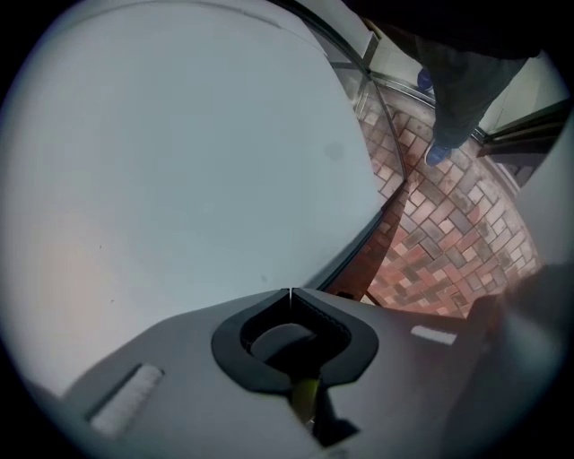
How far does the spot at pixel (375, 281) lie from the point of view of this shot?
Answer: 118.9 centimetres
How far into the scene is the spot at pixel (411, 276), counting from the camera?
Answer: 91.7 centimetres
Not the pixel distance, the real one: how far is the spot at pixel (375, 281) from the spot at pixel (411, 276)?
Answer: 35.7 centimetres
